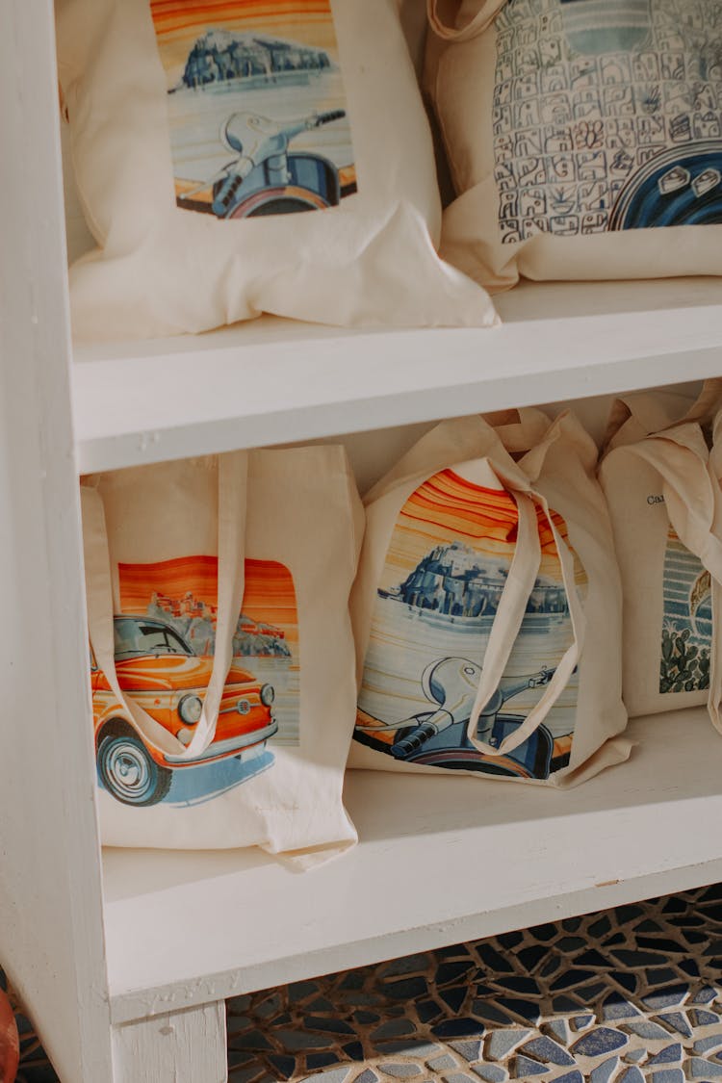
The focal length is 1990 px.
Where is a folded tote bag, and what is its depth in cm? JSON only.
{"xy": [224, 648], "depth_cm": 188.2}
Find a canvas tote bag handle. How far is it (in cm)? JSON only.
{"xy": [224, 604], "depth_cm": 187.6}
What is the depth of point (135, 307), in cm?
176.0
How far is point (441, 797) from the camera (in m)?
1.99
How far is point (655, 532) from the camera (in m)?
2.09
